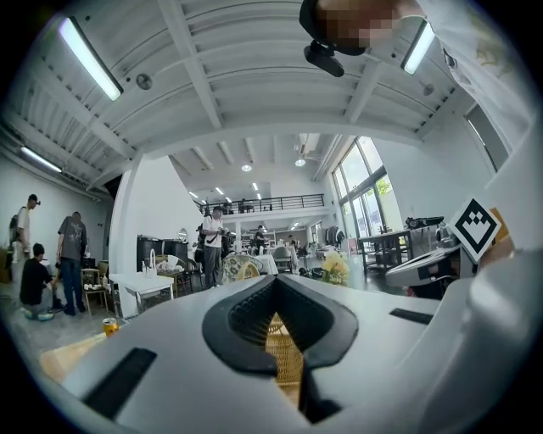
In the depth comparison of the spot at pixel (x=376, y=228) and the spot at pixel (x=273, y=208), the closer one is the spot at pixel (x=376, y=228).
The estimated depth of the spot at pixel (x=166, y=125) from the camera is 4 ft.
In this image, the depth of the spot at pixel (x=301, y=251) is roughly 13 ft.
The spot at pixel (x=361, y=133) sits 5 ft from the camera.
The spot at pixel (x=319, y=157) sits 19 ft from the camera.
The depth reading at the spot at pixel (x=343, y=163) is 18 ft.
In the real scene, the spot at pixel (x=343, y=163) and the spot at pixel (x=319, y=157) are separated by 4 ft, point to point.
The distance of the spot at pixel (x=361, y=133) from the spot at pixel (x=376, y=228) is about 12 ft.
